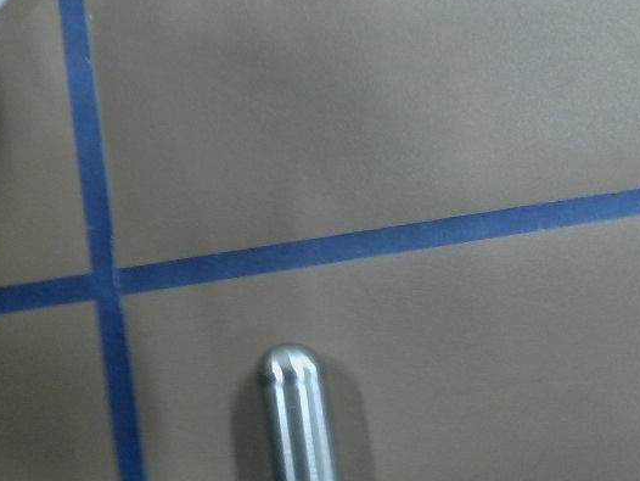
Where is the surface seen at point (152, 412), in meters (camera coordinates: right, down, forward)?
(-0.059, 0.060, 0.196)

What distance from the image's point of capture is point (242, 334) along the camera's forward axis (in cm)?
20.0

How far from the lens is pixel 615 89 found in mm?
212

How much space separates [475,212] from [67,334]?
0.500 ft

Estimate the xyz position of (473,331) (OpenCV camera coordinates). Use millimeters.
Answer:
(55, 32, 200)

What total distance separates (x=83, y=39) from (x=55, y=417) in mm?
139

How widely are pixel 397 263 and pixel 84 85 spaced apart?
13.3cm

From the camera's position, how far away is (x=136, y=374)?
19.8 cm

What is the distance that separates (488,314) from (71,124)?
16.7 centimetres

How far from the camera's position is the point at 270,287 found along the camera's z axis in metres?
0.202

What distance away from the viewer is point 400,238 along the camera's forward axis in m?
0.204

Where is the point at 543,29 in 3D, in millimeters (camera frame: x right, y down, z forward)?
(84, -79, 215)

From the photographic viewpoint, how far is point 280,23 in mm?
215

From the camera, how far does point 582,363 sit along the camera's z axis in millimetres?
199

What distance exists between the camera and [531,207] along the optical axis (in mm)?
206

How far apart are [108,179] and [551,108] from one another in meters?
0.165

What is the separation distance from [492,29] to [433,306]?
106 mm

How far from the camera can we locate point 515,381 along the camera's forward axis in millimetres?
198
